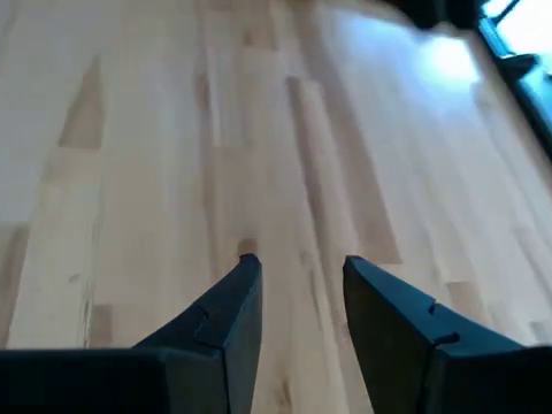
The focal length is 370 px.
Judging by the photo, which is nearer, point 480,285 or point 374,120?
point 480,285

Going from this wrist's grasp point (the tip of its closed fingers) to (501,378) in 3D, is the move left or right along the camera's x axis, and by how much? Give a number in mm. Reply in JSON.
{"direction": "right", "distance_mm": 17}

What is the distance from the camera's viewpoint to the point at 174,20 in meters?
0.420

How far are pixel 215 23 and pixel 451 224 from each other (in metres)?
0.358

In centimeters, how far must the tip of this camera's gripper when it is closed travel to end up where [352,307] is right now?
1.8

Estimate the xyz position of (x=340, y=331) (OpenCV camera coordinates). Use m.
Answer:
(0.052, 0.101, 0.300)

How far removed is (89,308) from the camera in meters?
0.245

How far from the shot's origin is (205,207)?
12.37 inches

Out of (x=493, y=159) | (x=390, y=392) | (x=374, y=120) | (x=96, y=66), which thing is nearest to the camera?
(x=390, y=392)

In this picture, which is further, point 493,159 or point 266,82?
point 493,159

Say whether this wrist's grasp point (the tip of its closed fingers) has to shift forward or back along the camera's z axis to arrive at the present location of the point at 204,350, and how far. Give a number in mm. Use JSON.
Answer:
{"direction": "back", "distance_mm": 53}

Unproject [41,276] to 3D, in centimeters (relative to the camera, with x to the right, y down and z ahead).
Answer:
(-15.6, 4.6, 24.5)

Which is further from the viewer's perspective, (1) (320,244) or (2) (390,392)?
(1) (320,244)

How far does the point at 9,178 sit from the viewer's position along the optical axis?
0.270 meters

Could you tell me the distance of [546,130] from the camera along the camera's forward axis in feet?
1.849

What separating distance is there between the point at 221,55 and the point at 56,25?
0.163m

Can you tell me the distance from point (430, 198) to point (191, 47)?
31.3 centimetres

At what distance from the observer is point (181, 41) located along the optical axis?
1.333ft

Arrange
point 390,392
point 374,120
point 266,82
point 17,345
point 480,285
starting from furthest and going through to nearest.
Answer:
point 374,120 > point 266,82 > point 480,285 > point 17,345 > point 390,392

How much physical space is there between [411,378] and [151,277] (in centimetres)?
23.5

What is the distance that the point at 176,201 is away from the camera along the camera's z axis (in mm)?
308

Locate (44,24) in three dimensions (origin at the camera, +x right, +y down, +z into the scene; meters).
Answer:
(-0.223, -0.175, 0.353)

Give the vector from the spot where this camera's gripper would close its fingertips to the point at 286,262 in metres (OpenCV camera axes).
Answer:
(-0.001, 0.028, 0.206)

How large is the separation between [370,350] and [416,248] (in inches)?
12.32

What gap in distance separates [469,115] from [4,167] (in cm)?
55.9

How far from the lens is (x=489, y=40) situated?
0.657 m

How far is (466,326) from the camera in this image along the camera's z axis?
0.066 metres
